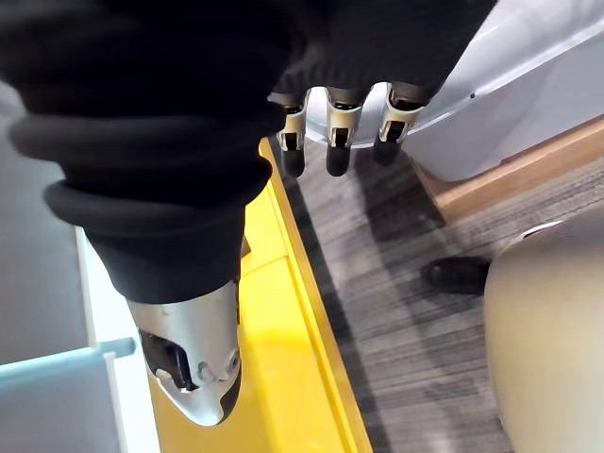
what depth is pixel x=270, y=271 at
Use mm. Approx. 514 mm.
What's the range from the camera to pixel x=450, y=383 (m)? Approx. 0.535 m.
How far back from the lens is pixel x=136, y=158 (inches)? Approx. 1.8 in.
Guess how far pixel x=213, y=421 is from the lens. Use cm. Approx. 8.8 cm.
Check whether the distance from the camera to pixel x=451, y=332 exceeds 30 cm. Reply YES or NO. YES.
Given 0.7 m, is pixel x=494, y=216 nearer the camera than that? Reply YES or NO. YES.
